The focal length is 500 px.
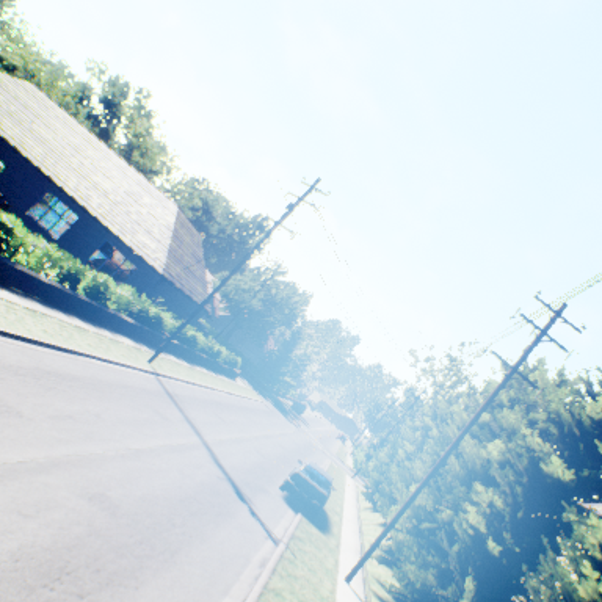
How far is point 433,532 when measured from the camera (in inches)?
698

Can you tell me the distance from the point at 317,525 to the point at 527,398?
9804mm

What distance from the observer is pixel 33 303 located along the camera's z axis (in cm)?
1828

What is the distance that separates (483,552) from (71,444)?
10.1 m

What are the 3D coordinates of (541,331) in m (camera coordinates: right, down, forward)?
(8.43, 1.09, 16.59)

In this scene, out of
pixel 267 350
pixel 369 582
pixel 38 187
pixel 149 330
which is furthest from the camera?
pixel 267 350

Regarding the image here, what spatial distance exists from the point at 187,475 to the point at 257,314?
60400mm

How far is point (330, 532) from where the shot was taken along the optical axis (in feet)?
65.4

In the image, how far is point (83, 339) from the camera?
18.8 meters

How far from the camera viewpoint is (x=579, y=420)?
1313cm

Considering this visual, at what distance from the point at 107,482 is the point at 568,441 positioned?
11.5 m

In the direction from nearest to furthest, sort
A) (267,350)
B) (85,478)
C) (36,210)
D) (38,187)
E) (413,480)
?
1. (85,478)
2. (413,480)
3. (38,187)
4. (36,210)
5. (267,350)

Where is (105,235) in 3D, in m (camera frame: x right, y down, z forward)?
(-11.69, -3.81, 32.75)

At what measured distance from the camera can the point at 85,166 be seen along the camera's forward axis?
36575mm

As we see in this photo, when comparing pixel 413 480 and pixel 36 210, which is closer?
pixel 413 480

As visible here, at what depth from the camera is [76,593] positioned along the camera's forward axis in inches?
262

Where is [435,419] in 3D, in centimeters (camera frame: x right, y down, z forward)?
(1126, 994, 4011)

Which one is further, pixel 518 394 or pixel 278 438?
pixel 278 438

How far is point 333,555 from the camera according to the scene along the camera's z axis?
55.8 ft

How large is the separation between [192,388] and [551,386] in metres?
17.9

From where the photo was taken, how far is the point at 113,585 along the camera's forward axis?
24.0 ft

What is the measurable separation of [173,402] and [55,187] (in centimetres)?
1975

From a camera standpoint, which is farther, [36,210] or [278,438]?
[36,210]
